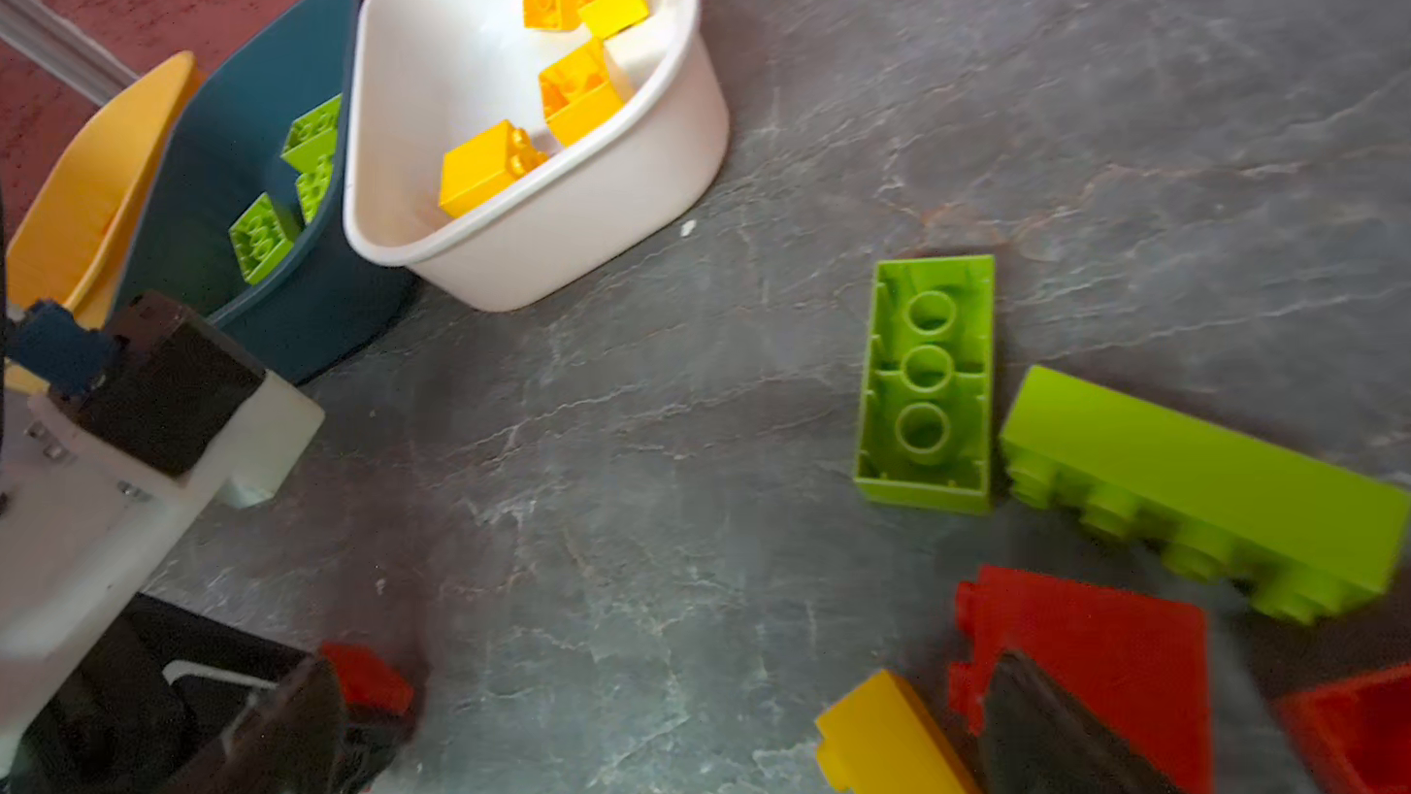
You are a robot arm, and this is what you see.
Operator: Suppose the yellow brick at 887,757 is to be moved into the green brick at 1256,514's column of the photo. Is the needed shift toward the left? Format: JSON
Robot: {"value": "no"}
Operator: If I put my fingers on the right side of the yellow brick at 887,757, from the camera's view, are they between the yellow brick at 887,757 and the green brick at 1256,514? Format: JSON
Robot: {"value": "yes"}
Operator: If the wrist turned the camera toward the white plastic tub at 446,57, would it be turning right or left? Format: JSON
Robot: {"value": "left"}
